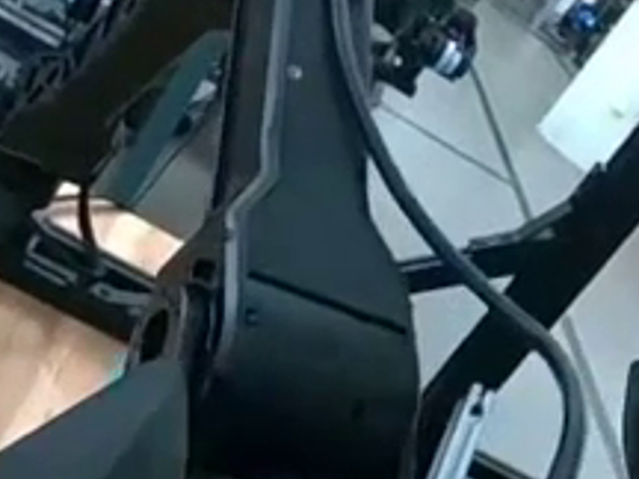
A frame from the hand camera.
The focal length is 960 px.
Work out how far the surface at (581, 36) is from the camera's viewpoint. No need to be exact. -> 540 cm
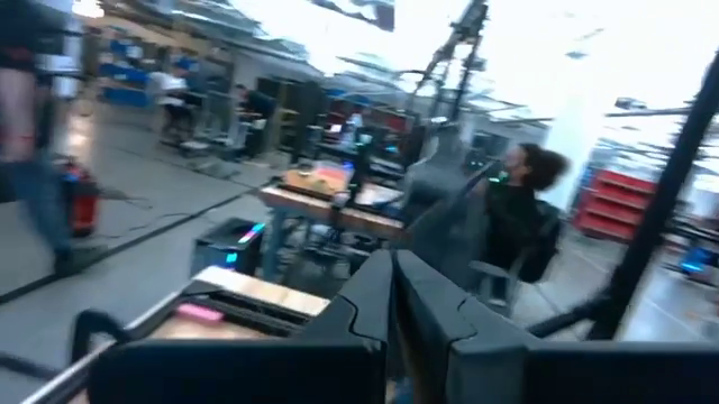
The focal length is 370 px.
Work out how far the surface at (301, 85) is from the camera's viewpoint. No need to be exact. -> 524 cm
